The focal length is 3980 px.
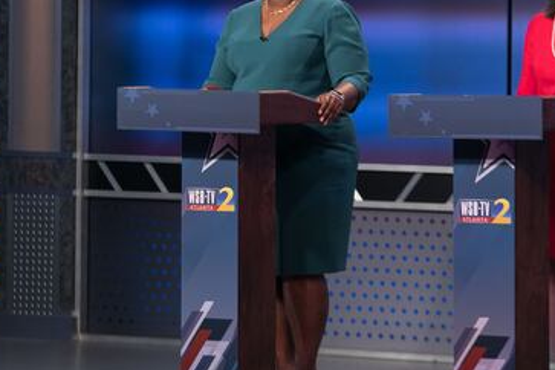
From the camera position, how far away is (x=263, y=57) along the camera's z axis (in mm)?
12700

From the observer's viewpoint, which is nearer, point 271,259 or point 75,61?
point 271,259

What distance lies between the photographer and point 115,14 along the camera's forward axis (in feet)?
57.9

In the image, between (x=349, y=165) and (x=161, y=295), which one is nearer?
(x=349, y=165)

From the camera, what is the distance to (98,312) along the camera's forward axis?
17.8 meters

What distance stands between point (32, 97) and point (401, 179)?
1997 mm

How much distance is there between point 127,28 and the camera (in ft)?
57.7

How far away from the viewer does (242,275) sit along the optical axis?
1217 centimetres

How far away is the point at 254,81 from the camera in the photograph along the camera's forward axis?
12.7m

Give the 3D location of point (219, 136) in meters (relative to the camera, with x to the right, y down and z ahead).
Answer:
(-0.18, -0.15, 12.19)

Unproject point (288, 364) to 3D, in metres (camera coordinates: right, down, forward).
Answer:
(0.03, 0.58, 12.90)

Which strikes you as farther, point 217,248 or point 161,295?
point 161,295

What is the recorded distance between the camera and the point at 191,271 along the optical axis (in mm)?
12275

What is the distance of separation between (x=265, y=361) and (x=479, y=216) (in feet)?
3.75

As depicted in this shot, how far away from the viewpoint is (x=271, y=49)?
1268 cm

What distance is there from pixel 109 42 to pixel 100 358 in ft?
6.22

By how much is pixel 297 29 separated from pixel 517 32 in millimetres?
3498

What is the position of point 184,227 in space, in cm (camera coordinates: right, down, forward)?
(-29, 13, 1232)

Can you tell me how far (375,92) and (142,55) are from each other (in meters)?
1.33

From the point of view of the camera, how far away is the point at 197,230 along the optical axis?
12266mm

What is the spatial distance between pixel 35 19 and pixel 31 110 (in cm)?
41
